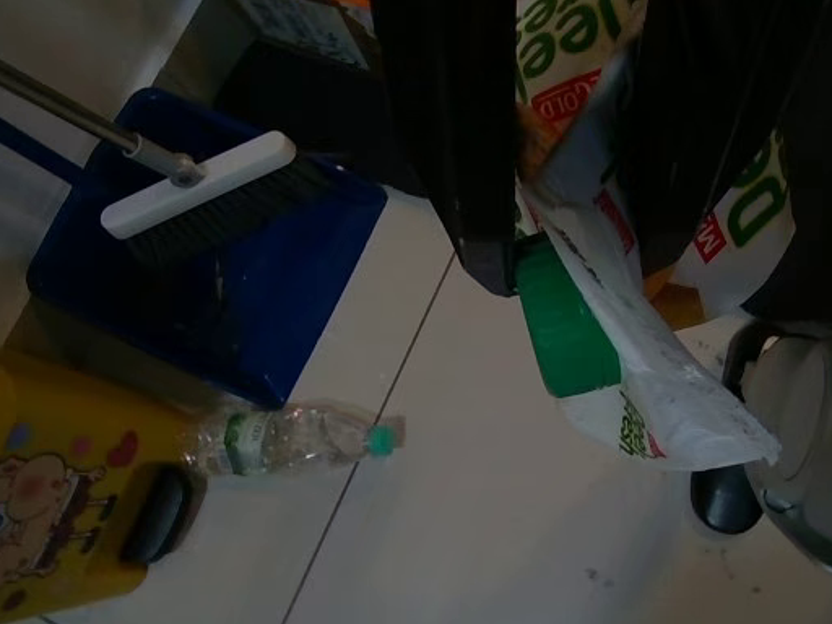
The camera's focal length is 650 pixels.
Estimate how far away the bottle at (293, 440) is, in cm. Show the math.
Physical size ≈ 6.1 cm
Edge pixels: (290, 407), (296, 470)
Size in the image = sqrt((296 - 290)^2 + (470 - 407)^2) = 63 px
Distance = focal length * physical size / size in the image = 650 * 6.1 / 63 = 62.9 cm
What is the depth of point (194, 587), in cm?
62.9
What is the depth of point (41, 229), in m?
0.62
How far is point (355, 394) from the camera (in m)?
0.65
